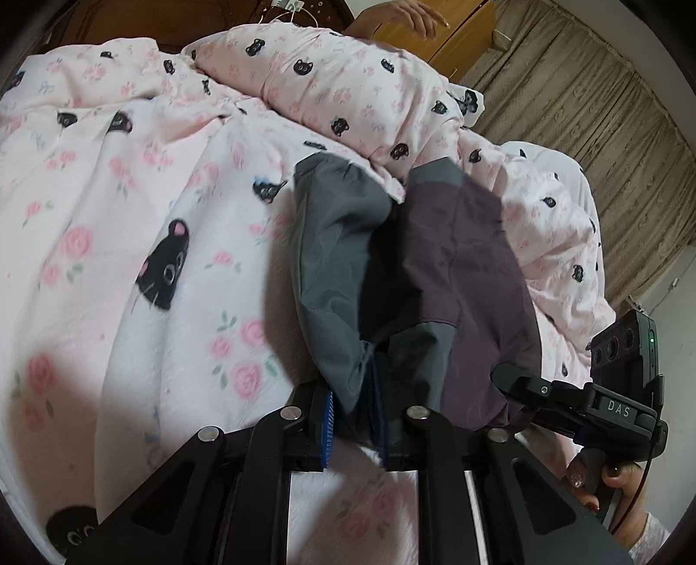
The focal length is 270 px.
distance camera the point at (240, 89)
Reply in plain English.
Seen from the camera, the point at (240, 89) lies at a depth of 33.8 cm.

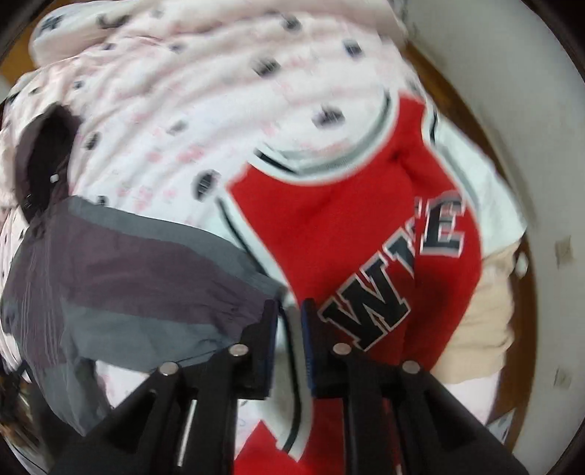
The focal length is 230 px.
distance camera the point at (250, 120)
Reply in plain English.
Seen from the camera, the point at (250, 120) lies at a depth of 22.5 cm.

